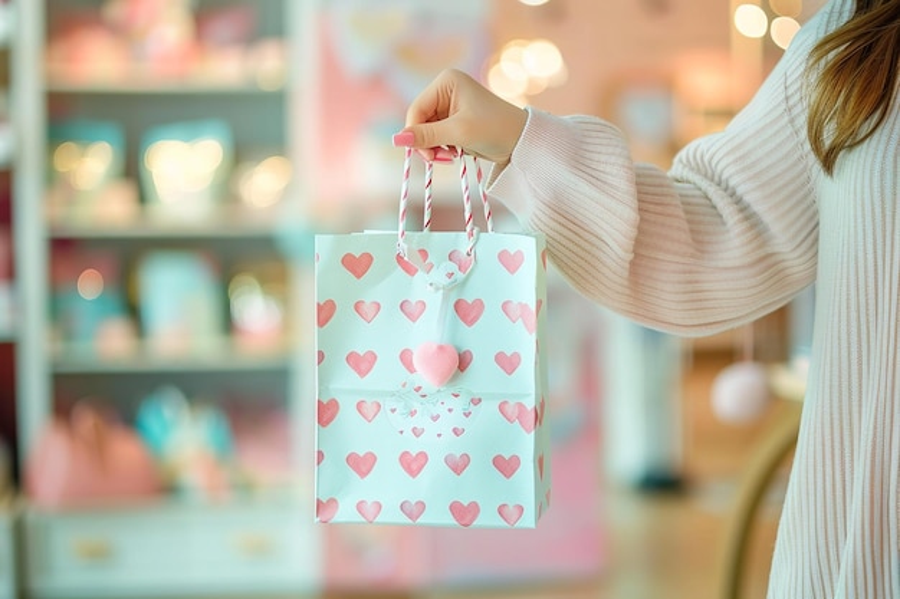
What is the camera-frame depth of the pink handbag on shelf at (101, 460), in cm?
324.6
